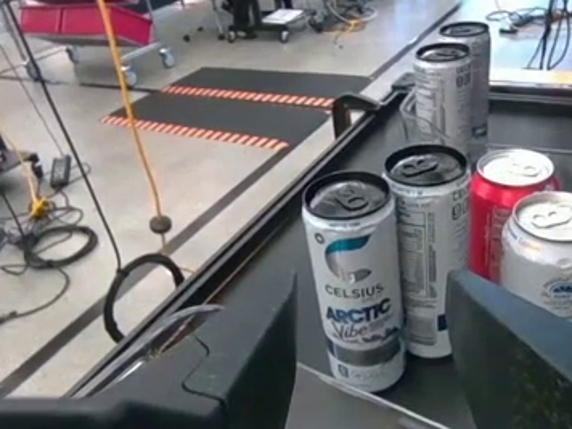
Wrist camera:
Question: The surface at (490, 122) nearer to the lens than the surface at (285, 42)?
Answer: yep

Question: Say the depth of the surface at (317, 151). In metres, please. Digits only.
Answer: 2.53

Question: Check whether the distance from the camera to the surface at (481, 391) exceeds 0.05 m.
Answer: yep

Question: Work out how far the surface at (23, 299) is from the camera's viewpoint. In metres, please. Digits only.
Answer: 2.00

